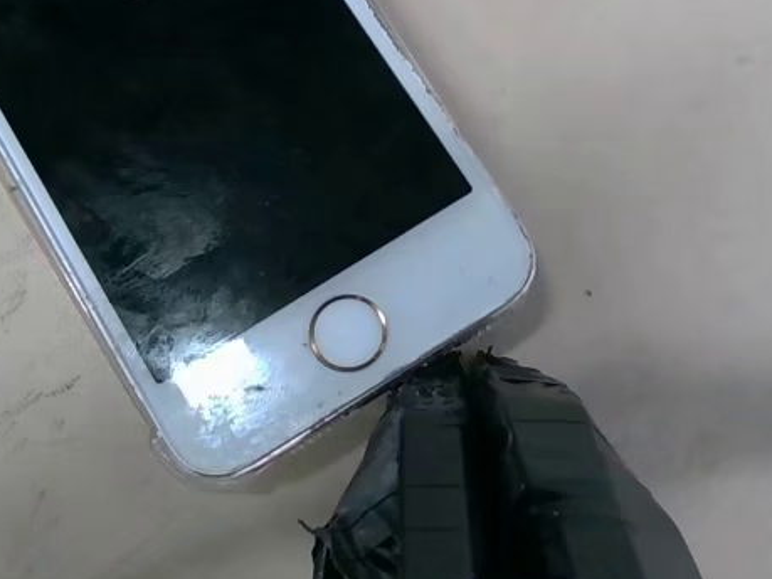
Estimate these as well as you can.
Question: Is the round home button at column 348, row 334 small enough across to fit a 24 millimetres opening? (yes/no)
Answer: yes

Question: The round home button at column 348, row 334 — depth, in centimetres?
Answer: approximately 9.2 centimetres

